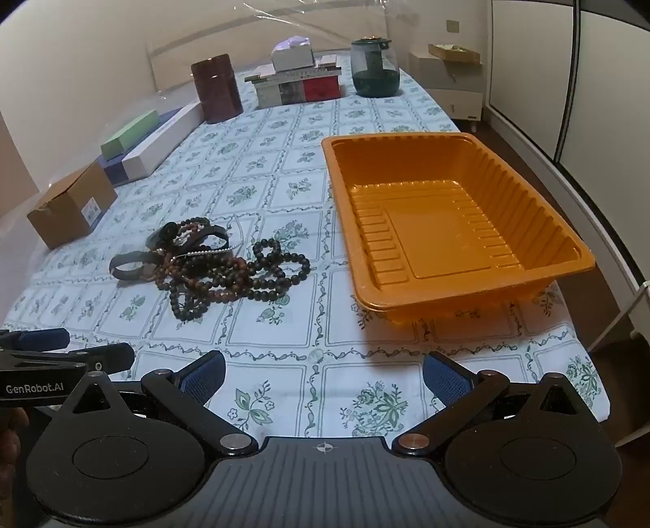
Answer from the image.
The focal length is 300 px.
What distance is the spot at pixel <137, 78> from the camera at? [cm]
149.3 cm.
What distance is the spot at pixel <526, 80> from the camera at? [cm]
106.7 cm.
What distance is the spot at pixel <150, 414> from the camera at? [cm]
7.1 cm.
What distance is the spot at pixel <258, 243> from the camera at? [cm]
32.5 cm.
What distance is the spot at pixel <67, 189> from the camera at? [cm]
37.8 cm.
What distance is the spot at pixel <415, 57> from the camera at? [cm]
130.7 cm.
